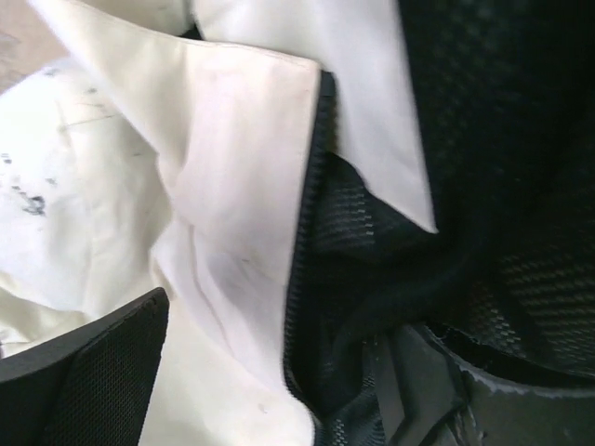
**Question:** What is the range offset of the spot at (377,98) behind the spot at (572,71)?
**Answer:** 33 millimeters

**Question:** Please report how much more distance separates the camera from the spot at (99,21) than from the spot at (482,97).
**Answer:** 76 millimeters

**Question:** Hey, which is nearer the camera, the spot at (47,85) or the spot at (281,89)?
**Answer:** the spot at (281,89)

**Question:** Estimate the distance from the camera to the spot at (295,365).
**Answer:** 157 millimeters

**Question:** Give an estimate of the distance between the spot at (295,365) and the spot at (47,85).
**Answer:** 178 millimeters

